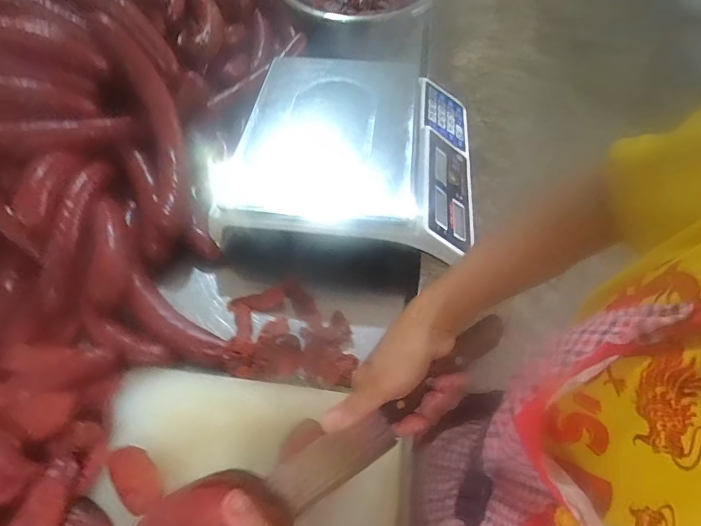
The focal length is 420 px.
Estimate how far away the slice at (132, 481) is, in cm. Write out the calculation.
Endpoints: (116, 448), (147, 511)
Actual span ~ 6.3 cm
Span in the image = sqrt((147 - 116)**2 + (511 - 448)**2) = 70 px
Depth = focal length * actual span / span in the image = 420 * 6.3 / 70 = 37.8 cm
